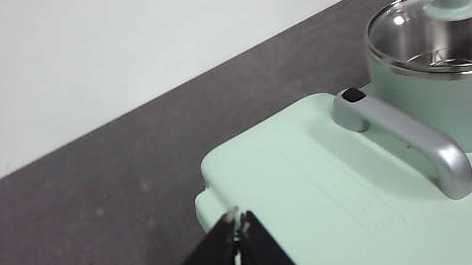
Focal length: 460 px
**Question:** Which of the image's two halves, right or left, should you print if you want the lid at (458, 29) out of the print?
**Answer:** Left

**Question:** If the image were cropped to keep only x < width / 2, would the lid be cut out?
**Answer:** Yes

